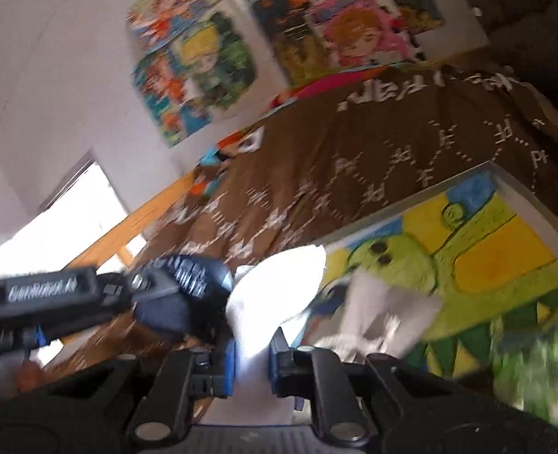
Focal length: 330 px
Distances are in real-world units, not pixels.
Input: How far is it from point (488, 227) over to point (228, 29)?
Output: 39.4 in
Input: Between point (488, 227) and point (324, 249), what's closest to the camera?
Output: point (488, 227)
Input: I need to know: is point (15, 152) nearer the camera than point (228, 29) is? Return a boolean.
Output: false
Input: dist point (185, 189) to point (321, 53)?
Output: 24.0 in
Input: How far from the camera would you say point (185, 189) is?
Output: 40.9 in
Input: how far is it point (324, 249) to point (15, 152)
Output: 94.3 in
Input: How far is point (454, 149) from me, looking through this camera?
Output: 17.0 in
Input: Find the distance between point (321, 53) and the camera.
Output: 36.2 in
